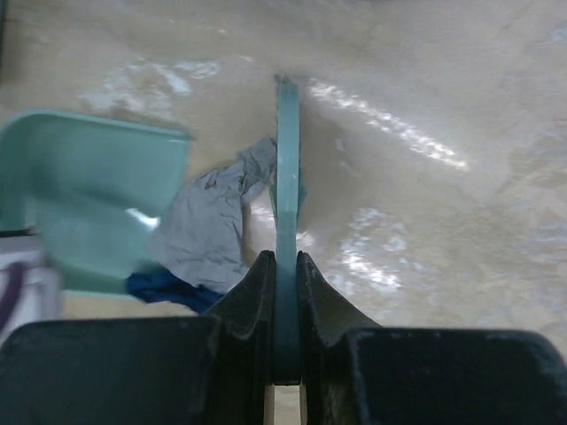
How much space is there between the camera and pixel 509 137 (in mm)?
243

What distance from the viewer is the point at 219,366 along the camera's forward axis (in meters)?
0.037

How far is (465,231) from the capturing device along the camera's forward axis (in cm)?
26.3

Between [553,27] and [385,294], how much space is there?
21.6 cm

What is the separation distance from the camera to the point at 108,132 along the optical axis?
0.273 m

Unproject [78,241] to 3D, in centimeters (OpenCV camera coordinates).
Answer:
(-18.2, 2.0, 29.6)

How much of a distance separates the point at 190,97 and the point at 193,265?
12.8 cm

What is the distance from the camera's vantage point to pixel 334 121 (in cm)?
25.4

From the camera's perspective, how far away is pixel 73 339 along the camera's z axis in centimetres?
3.3

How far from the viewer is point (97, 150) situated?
27.6 centimetres

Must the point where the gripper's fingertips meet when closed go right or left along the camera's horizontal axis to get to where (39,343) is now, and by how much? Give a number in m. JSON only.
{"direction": "left", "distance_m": 0.022}

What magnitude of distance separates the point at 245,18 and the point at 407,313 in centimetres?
25.7

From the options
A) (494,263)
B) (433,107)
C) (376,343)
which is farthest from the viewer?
(494,263)

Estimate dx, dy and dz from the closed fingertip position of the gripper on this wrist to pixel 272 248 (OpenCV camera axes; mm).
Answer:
(-13, 7, 134)

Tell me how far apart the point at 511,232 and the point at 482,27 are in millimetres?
146

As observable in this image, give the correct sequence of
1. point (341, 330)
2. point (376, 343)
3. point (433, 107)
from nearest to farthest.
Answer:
1. point (376, 343)
2. point (341, 330)
3. point (433, 107)

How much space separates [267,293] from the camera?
9.8 cm

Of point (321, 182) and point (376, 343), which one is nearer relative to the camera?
point (376, 343)

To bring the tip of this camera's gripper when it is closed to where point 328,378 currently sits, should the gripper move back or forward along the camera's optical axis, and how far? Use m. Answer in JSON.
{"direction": "back", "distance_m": 0.101}

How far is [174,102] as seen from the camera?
0.263 metres

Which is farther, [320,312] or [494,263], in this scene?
[494,263]

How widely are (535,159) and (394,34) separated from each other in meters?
0.133

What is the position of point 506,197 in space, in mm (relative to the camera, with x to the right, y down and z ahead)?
(158, -15, 253)

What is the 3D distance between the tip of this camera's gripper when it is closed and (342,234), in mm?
132

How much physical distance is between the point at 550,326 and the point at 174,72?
0.352 metres

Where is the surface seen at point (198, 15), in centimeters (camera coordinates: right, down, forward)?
(-6.5, -14.4, 24.6)

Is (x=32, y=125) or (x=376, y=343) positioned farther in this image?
(x=32, y=125)
